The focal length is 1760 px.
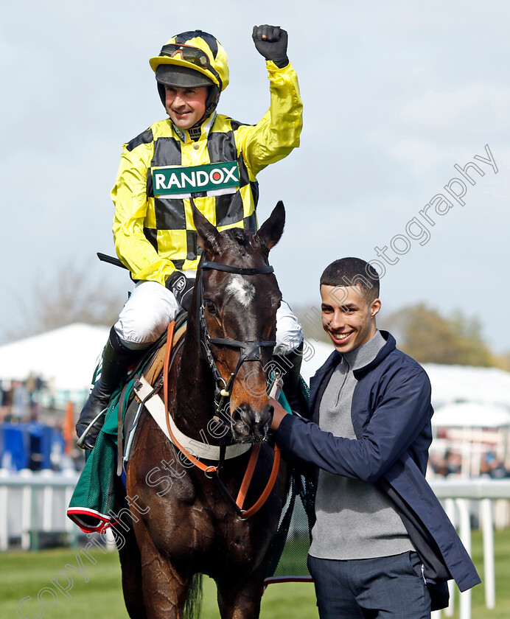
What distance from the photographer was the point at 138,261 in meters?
8.22

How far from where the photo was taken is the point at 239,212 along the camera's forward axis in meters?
8.51

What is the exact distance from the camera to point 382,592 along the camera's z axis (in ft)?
20.0

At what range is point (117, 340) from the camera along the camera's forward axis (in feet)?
26.3

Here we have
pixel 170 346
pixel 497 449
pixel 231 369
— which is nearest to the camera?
pixel 231 369

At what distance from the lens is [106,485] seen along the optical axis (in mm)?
8094

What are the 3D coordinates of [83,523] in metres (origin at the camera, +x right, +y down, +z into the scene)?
(-0.81, 1.01, 8.32)

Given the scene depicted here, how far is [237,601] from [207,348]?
1.24m

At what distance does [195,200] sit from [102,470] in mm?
1376

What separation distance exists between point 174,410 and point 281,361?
823 mm

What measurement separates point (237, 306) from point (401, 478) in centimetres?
86

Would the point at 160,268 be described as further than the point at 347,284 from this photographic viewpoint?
Yes

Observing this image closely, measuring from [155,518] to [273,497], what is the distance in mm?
569

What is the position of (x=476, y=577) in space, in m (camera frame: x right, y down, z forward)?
(0.77, 0.93, 6.08)

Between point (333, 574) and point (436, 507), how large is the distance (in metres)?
0.48

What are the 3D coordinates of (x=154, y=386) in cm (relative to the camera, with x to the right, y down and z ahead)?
(-44, 33, 762)

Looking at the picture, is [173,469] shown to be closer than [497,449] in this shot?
Yes

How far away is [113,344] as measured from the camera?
8102 millimetres

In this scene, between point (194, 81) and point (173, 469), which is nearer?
point (173, 469)

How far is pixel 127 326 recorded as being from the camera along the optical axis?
25.6 ft

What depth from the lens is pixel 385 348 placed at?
6504 mm

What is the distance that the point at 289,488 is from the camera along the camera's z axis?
802cm

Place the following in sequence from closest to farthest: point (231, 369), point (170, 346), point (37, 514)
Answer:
point (231, 369), point (170, 346), point (37, 514)
